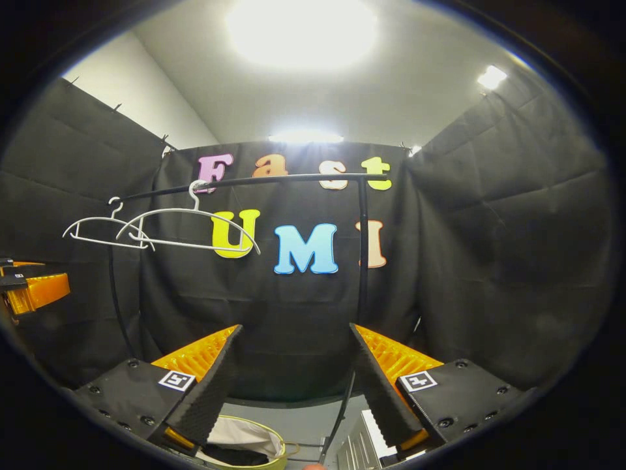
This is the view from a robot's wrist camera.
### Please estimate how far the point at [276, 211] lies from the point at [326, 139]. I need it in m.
0.693 meters

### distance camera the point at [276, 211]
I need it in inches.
44.0 inches

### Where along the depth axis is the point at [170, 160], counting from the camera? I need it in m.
1.162 meters

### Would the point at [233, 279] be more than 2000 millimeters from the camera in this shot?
no

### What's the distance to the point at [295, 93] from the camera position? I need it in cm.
187.2 centimeters

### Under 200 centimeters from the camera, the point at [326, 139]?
yes

